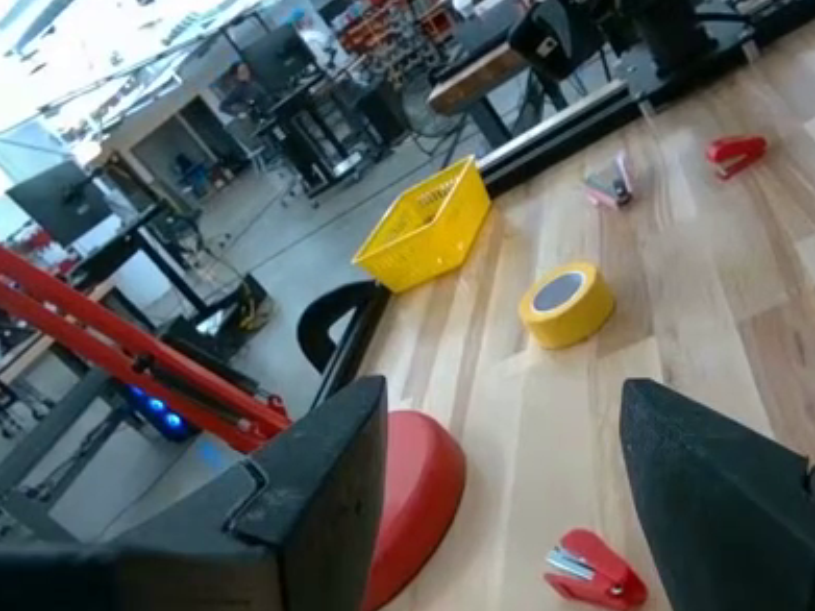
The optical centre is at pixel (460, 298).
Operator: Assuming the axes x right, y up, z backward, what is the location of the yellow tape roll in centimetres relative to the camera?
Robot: (7.0, -0.3, -43.6)
